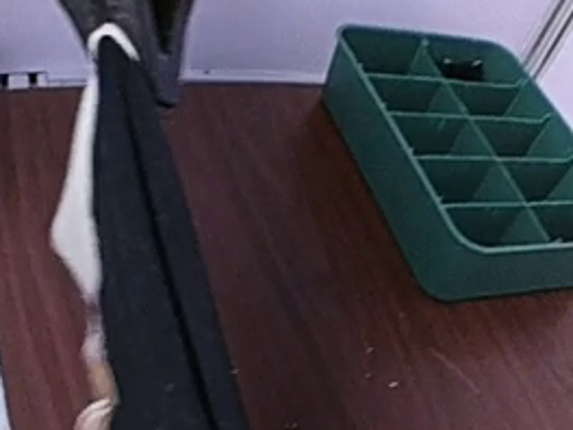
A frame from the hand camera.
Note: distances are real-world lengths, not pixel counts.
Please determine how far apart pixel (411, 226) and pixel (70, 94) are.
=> Roughly 34.2 cm.
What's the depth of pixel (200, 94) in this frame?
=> Roughly 73.3 cm.
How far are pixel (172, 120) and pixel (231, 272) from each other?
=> Roughly 18.4 cm.
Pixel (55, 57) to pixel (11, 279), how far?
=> Roughly 30.9 cm.
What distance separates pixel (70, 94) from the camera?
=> Roughly 68.1 cm.
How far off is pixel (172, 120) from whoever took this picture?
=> Roughly 69.1 cm.
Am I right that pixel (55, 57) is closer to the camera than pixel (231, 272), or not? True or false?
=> False.
